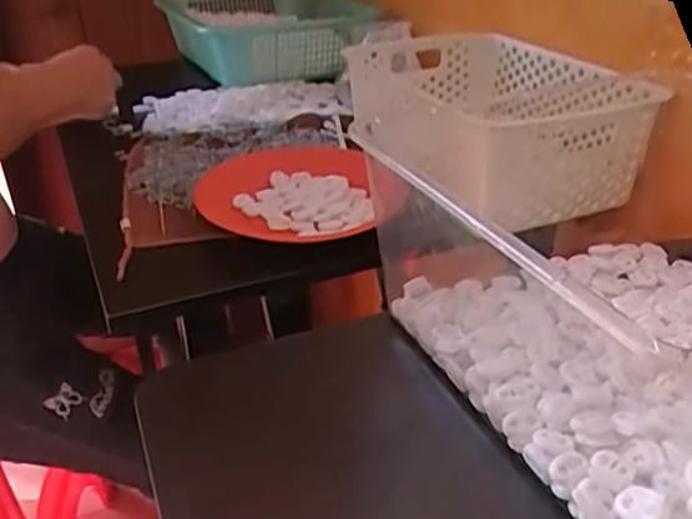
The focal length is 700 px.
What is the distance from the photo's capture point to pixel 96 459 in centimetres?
83.1

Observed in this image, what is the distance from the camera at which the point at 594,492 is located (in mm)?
346

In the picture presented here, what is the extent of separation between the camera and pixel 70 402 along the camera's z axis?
80.4 centimetres

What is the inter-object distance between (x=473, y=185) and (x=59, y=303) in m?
0.527

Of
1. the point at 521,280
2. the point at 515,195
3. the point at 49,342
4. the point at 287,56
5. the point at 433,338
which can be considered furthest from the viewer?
the point at 287,56

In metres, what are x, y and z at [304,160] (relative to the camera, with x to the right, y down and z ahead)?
(-0.045, -0.109, 0.767)

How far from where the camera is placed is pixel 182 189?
0.759 m

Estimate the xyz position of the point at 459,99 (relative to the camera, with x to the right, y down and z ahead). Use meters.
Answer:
(0.148, -0.209, 0.910)

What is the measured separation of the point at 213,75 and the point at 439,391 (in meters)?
0.950

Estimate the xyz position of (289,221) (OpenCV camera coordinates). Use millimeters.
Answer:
(-51, -35, 637)

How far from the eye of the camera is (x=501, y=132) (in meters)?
0.587

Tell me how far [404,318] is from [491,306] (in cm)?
6.5

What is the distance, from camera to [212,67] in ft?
4.050

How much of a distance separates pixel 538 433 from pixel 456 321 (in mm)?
122

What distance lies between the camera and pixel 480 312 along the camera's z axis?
498 millimetres

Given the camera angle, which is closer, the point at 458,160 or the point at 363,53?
the point at 458,160

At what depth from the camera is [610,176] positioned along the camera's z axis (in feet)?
2.124

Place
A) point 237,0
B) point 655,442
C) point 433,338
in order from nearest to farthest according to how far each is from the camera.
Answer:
point 655,442 < point 433,338 < point 237,0

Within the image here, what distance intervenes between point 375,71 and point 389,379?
488 millimetres

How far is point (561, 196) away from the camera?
0.638 m

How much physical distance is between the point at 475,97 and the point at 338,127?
0.204 meters

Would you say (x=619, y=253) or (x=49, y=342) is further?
(x=49, y=342)

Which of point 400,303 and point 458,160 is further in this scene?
point 458,160
